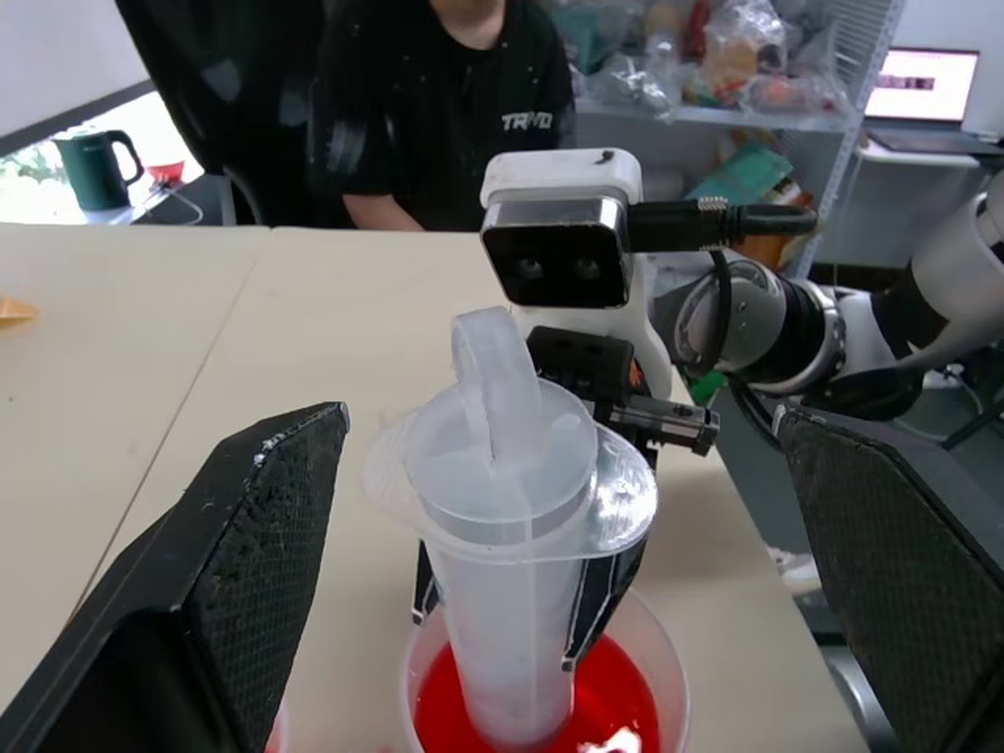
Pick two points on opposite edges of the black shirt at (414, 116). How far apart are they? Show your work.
True size ≈ 44.7 cm
Opposite edges: (312, 116), (573, 116)
Apparent size = 573 - 312 = 261 px
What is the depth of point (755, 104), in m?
1.394
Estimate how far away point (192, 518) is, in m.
0.066
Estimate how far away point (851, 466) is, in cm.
8.2
